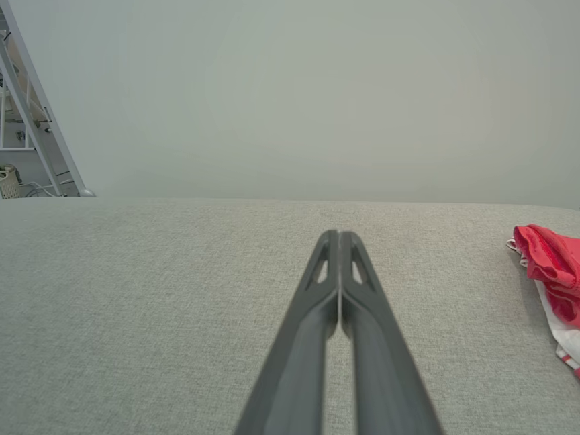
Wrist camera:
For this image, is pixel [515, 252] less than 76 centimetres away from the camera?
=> yes
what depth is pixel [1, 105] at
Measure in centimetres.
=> 241.5 centimetres, roughly.
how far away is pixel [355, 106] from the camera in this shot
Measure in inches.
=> It's about 24.0 inches away.
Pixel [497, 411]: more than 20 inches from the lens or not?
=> no
